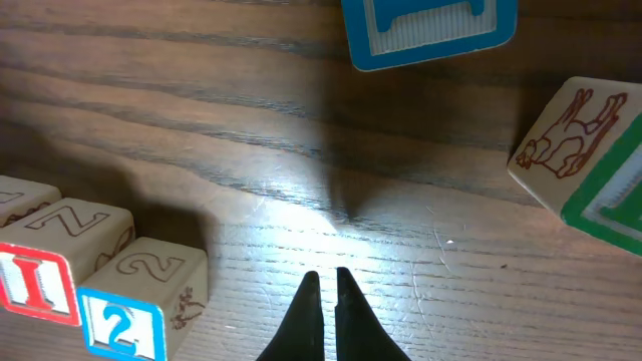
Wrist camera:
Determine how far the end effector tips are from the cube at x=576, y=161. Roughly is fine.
73 millimeters
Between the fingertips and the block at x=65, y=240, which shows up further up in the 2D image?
The block at x=65, y=240
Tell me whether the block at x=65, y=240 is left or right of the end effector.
Left
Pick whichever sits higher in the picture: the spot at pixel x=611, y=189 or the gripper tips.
The spot at pixel x=611, y=189
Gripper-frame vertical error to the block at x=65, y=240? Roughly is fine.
Up: 10 millimeters
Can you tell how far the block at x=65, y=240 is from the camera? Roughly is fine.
103 millimeters
